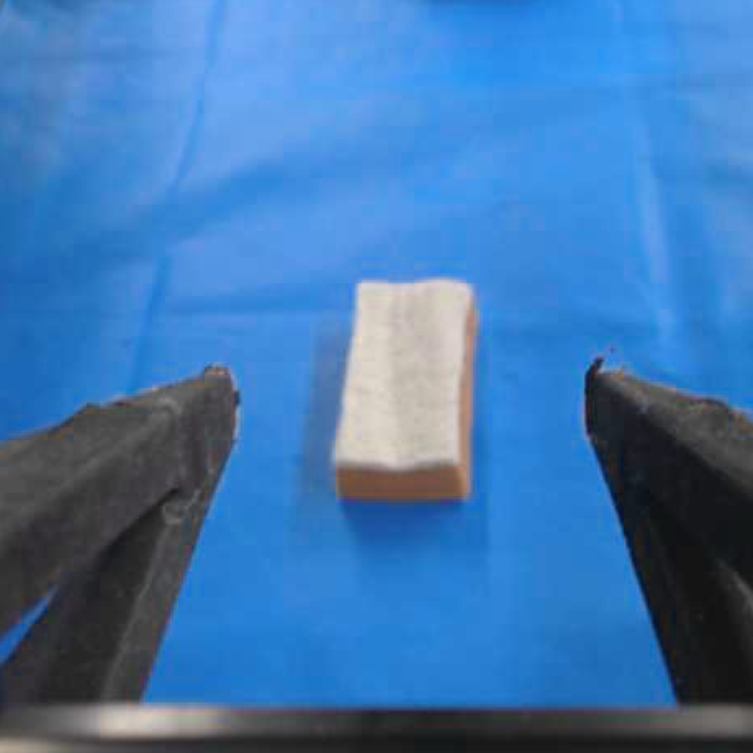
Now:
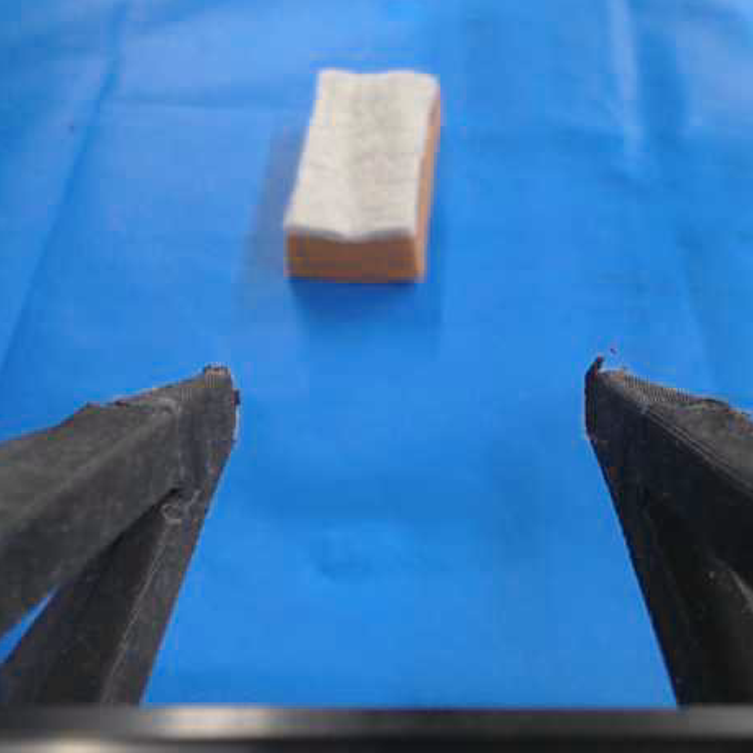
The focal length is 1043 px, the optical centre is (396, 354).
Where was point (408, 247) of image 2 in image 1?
[453, 475]
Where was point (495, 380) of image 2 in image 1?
[543, 608]
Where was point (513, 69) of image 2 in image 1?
[546, 256]
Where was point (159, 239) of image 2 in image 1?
hidden
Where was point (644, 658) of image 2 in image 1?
out of view
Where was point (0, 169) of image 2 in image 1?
[61, 391]
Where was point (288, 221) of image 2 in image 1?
[337, 456]
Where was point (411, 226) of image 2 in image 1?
[454, 456]
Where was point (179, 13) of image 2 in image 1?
[221, 209]
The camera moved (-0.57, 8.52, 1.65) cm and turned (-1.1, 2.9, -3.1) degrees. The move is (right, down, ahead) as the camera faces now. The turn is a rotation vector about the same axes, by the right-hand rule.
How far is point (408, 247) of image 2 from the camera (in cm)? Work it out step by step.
Same point in image 1: (453, 475)
Lens distortion: small
Without the rotation = (453, 475) rotated by (1.1, -2.9, 3.1) degrees = (394, 456)
Parallax in y = 456 - 247 = 209 px
Pixels from centre = 456 - 354 = 102 px
Depth = (focal length * move down - pixels from centre * move ahead) / parallax = (1043 * 8.52 - 102 * 1.65) / 209 = (8886.36 - 168.3) / 209 = 8718.06 / 209 = 41.7 cm
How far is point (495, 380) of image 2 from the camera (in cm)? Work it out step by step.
Same point in image 1: (543, 608)
Lens distortion: small
Without the rotation = (543, 608) rotated by (1.1, -2.9, 3.1) degrees = (476, 592)
Parallax in y = 592 - 380 = 212 px
Pixels from centre = 592 - 354 = 238 px
Depth = (focal length * move down - pixels from centre * move ahead) / parallax = (1043 * 8.52 - 238 * 1.65) / 212 = (8886.36 - 392.7) / 212 = 8493.66 / 212 = 40.1 cm
